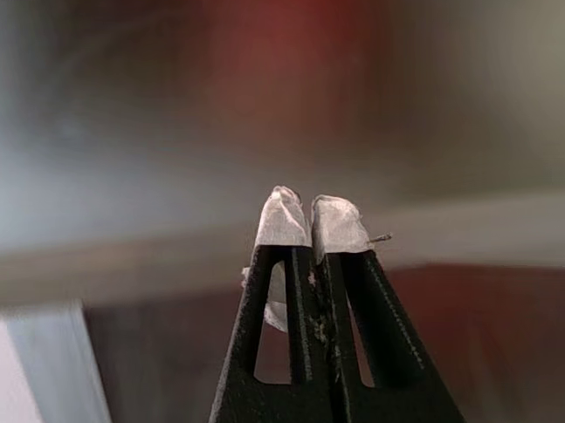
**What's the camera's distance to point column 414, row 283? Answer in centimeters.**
42.7 cm

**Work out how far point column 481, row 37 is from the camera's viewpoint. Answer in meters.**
0.335 m

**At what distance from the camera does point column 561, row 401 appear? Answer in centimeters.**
49.4 cm

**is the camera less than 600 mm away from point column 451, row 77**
yes

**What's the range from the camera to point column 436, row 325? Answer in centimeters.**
44.7 cm

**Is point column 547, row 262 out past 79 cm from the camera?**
no

